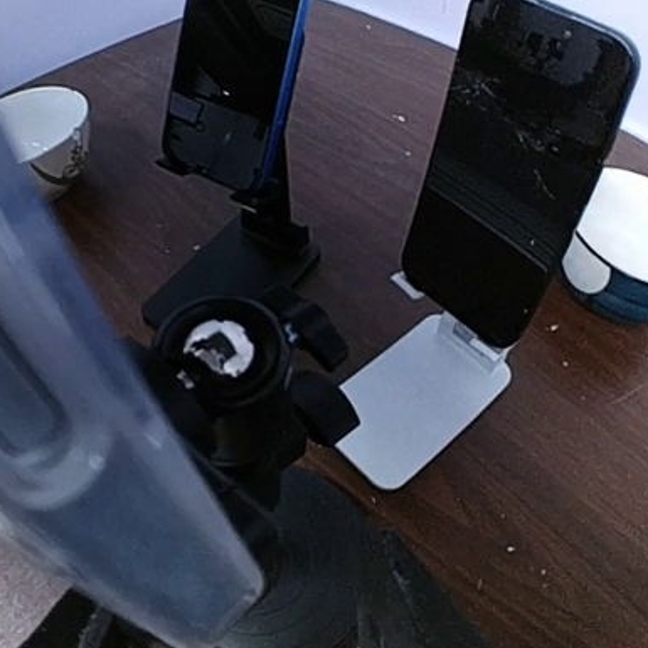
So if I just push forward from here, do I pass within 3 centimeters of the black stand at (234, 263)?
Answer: No.
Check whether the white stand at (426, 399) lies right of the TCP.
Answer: Yes.
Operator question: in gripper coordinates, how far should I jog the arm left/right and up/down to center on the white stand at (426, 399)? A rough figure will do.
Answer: Right 10 centimeters; down 11 centimeters.
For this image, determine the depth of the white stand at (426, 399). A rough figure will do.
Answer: 30 centimeters.
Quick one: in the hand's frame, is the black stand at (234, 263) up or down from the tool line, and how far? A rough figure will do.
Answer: Down 7 centimeters.
